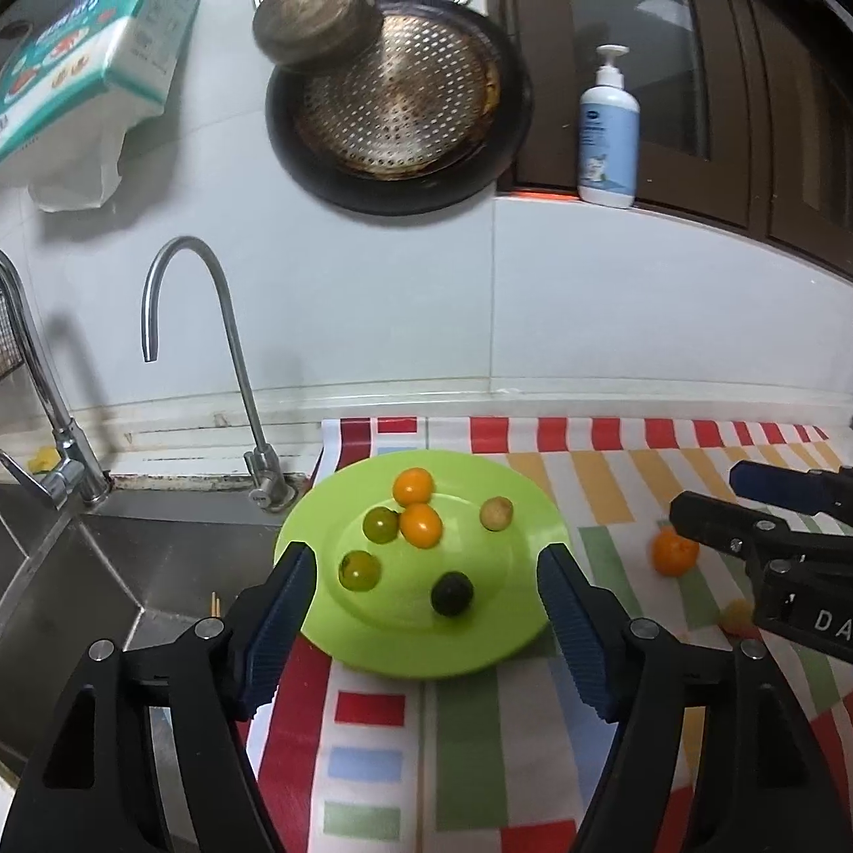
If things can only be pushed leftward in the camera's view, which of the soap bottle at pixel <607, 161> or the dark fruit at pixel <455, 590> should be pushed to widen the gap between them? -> the dark fruit
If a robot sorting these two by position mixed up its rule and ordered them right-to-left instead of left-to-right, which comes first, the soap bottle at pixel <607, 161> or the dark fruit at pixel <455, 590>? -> the soap bottle
